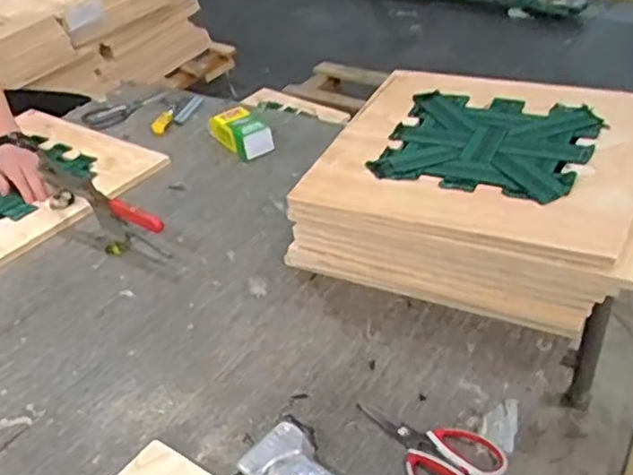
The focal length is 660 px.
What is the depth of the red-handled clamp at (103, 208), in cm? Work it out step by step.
Edge pixels: (40, 161), (163, 230)
Physical span ≈ 23.3 cm
Span in pixels = √((163 - 40)² + (230 - 161)²) = 141 px
Distance from the camera = focal length · physical span / span in pixels = 660 · 23.3 / 141 = 109.1 cm
